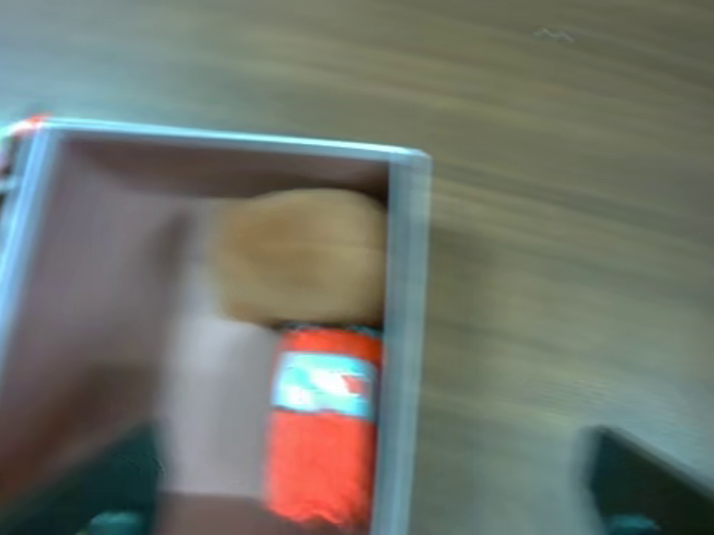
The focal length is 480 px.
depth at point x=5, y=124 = 35.1 cm
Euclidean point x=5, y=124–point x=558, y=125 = 39.6 cm
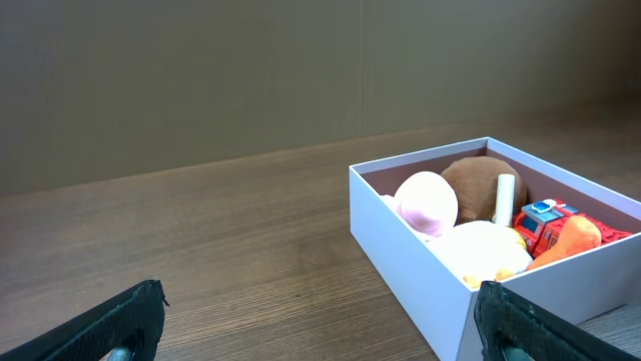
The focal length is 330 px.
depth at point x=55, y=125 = 51.7 cm
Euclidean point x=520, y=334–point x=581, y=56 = 89.8 cm
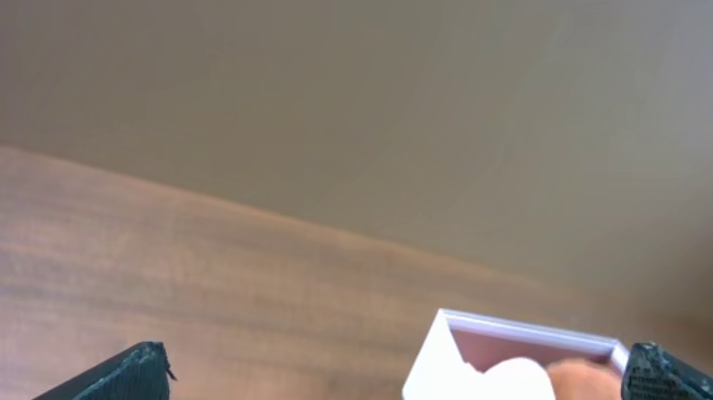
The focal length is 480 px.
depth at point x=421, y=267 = 64.3 cm
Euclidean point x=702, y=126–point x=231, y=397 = 68.9 cm
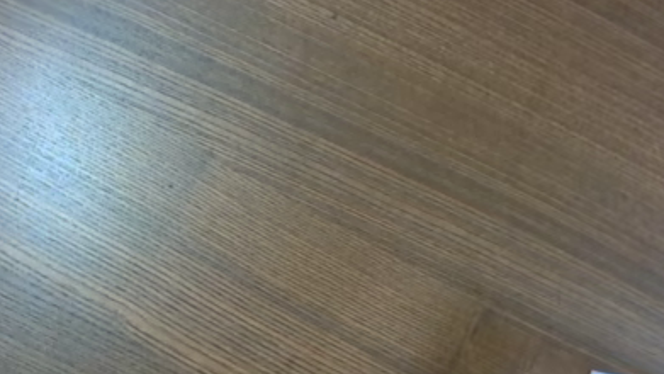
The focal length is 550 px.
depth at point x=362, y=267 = 28.8 cm
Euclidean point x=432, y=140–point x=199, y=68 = 13.2 cm
